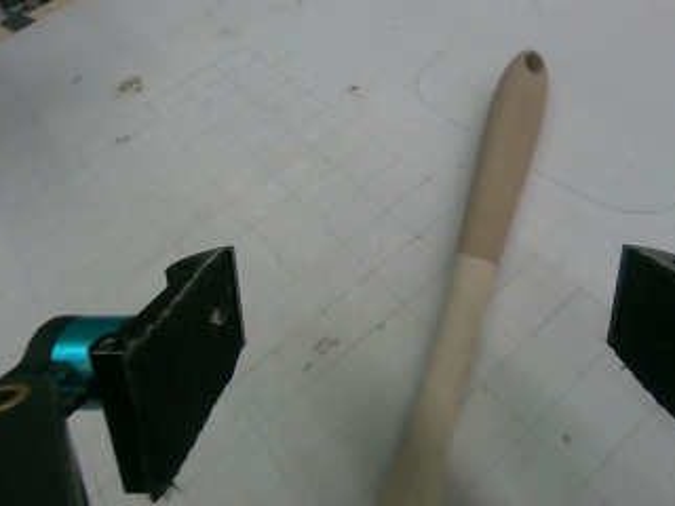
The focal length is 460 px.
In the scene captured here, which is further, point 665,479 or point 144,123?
point 144,123

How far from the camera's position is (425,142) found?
21.1cm

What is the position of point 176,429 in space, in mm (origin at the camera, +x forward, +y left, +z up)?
(75, 25, -28)

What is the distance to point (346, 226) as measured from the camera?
0.195m

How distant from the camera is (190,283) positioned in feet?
0.273

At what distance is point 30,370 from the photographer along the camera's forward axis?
2.89 inches

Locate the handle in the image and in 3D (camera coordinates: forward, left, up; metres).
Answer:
(490, 211), at (0.173, -0.059, 0.016)

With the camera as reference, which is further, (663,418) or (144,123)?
(144,123)

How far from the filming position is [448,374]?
14.8cm

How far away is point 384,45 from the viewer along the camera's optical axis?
26.4 cm

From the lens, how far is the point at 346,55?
10.51 inches

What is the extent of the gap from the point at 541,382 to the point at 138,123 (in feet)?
0.847

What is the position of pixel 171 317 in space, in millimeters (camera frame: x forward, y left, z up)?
(76, 26, -10)

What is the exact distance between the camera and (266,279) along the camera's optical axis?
0.190 metres

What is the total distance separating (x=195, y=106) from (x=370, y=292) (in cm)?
17.3

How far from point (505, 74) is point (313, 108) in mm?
99

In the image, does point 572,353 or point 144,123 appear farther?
point 144,123

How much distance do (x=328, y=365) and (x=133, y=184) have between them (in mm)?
154
